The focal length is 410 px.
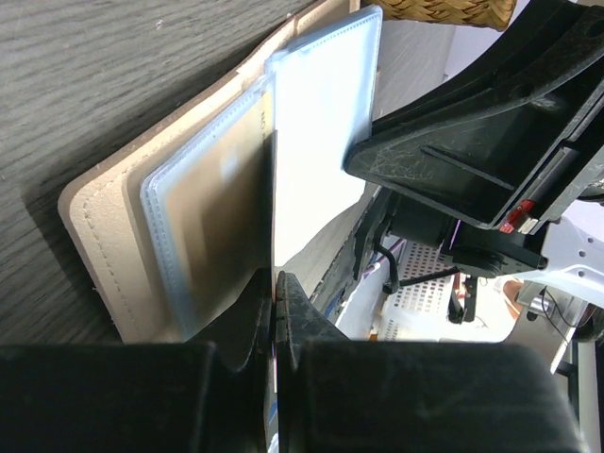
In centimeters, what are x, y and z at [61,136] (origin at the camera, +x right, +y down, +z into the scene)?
(-4.4, -1.7, 7.2)

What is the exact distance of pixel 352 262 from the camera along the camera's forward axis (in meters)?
0.392

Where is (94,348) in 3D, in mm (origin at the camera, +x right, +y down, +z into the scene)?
(-17, 10, 32)

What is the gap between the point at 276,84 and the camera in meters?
0.124

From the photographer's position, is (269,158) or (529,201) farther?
(529,201)

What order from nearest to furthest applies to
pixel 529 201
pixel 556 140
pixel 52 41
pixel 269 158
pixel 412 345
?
pixel 412 345 → pixel 52 41 → pixel 269 158 → pixel 556 140 → pixel 529 201

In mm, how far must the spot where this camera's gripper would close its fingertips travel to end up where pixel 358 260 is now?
249

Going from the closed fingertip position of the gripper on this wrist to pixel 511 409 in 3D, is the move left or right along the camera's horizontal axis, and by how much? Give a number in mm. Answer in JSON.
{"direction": "right", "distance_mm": 27}

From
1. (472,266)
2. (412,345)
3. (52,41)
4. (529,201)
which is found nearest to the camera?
(412,345)

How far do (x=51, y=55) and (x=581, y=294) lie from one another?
0.479 m

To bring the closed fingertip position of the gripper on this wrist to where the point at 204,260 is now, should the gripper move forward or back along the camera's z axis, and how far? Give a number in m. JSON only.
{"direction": "back", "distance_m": 0.033}

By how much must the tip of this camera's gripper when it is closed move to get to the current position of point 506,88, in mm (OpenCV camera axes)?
(100, -79, 32)

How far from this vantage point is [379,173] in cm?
20.1

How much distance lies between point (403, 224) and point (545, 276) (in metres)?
0.139

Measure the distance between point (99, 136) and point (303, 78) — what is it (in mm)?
77

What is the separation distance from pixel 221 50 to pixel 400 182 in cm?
12.3

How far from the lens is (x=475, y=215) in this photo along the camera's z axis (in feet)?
0.685

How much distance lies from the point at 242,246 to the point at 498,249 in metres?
0.320

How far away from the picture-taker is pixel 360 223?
14.74 inches

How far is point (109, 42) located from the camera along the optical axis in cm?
7.5

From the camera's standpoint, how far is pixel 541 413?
3.1cm

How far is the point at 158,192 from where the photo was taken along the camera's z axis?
0.291 ft

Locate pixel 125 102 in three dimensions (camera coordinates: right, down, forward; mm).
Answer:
(-37, -26, 83)

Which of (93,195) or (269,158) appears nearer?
(93,195)

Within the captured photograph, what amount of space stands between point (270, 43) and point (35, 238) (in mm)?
88

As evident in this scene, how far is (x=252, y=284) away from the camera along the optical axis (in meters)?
0.123
